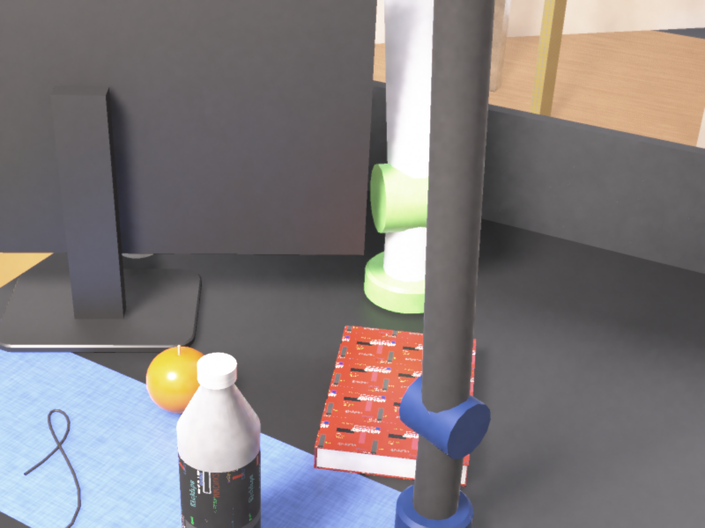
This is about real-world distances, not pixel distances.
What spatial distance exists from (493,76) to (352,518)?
3449 mm

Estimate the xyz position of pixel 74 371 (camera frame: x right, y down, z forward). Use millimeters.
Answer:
(-298, 116, 1140)

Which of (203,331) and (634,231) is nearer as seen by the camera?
(203,331)

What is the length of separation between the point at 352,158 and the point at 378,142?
0.356 meters

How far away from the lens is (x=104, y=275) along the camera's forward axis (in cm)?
118.4

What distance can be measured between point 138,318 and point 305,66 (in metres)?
0.350

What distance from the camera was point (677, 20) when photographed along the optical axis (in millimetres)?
5070

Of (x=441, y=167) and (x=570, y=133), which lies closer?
(x=441, y=167)

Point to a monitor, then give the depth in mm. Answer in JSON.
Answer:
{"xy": [173, 153], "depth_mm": 1143}

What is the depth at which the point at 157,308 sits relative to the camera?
1236 millimetres

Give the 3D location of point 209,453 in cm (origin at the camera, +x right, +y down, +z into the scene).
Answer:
(-11.1, 14.7, 82.5)

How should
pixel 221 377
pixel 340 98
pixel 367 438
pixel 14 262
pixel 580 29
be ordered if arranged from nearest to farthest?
pixel 221 377
pixel 367 438
pixel 340 98
pixel 14 262
pixel 580 29

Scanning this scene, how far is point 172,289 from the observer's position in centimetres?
127.4

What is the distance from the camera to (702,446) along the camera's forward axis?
3.522ft

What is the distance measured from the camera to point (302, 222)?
119.4cm

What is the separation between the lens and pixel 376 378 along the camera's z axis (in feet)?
3.630

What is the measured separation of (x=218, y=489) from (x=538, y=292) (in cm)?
60.2

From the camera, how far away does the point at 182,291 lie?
4.167 feet
